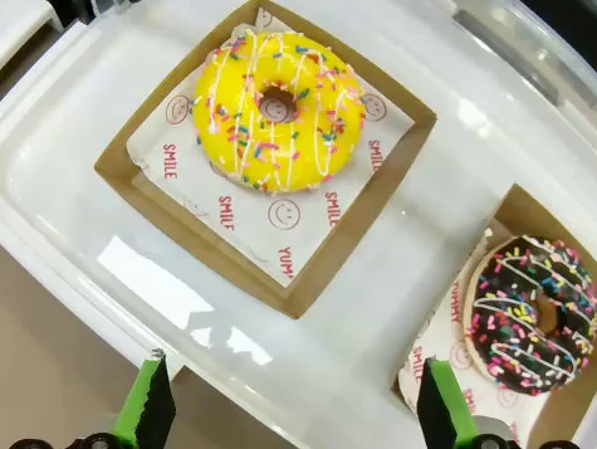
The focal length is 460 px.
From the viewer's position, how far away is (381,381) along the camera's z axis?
0.24m

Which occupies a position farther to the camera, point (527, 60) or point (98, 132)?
point (527, 60)

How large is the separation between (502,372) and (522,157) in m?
0.15

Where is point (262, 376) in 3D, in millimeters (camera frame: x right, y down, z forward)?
(-19, 80, 230)

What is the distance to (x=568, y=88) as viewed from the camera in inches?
11.27

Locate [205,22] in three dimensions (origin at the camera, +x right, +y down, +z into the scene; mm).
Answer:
(-57, -129, 266)

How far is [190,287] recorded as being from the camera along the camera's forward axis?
0.23 meters

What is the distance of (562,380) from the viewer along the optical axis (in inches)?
8.84

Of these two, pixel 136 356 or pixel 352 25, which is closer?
pixel 136 356

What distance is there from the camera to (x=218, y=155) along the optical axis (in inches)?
8.98

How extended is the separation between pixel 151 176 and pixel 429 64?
0.645 feet

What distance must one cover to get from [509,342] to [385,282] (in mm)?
78

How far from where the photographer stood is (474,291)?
23.8cm

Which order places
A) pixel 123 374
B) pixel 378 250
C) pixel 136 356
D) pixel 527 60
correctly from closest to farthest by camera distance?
pixel 136 356
pixel 123 374
pixel 378 250
pixel 527 60

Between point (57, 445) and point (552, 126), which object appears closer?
point (57, 445)

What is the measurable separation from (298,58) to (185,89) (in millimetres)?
64

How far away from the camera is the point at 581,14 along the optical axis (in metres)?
0.08

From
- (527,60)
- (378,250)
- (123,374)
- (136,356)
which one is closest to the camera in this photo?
(136,356)

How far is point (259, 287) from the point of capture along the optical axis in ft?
0.77

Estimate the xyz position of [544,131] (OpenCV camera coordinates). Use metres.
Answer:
(0.182, -0.069, 0.299)

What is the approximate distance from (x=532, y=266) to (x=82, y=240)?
0.25 m

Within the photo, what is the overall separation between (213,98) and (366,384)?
0.17 m

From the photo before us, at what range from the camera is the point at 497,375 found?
227 mm
